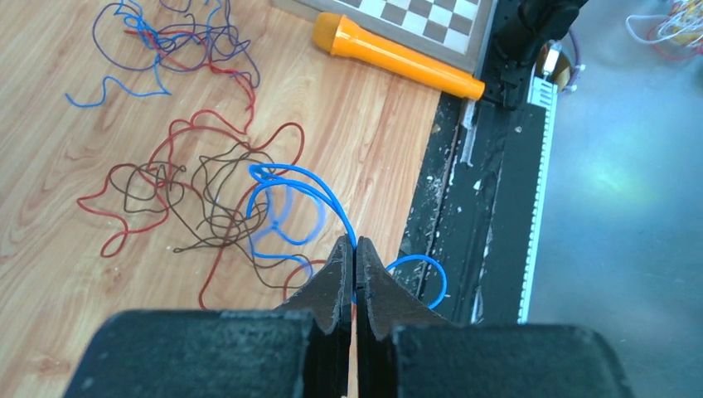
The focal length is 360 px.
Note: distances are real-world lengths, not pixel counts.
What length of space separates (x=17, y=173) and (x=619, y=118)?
30.14 inches

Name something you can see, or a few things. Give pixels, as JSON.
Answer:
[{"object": "blue cable", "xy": [290, 182]}]

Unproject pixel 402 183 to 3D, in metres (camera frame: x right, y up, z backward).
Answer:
(0.055, 0.023, -0.441)

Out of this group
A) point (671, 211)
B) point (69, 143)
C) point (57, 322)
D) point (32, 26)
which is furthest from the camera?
point (671, 211)

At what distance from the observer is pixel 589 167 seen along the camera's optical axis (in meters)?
0.494

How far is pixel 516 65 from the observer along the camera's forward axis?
0.508 m

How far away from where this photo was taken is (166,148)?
0.400 metres

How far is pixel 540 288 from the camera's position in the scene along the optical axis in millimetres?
428

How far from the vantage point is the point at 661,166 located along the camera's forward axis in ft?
1.702

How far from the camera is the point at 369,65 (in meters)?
0.480

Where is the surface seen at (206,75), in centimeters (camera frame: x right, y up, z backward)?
(-18.5, 15.5, -43.4)

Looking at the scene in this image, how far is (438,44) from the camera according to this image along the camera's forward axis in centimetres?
48.1

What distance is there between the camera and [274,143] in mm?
425

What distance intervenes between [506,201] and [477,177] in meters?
0.047

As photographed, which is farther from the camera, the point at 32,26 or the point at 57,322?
the point at 32,26

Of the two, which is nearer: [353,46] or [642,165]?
[353,46]

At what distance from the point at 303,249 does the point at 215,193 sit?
116mm

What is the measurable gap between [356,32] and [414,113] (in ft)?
0.408
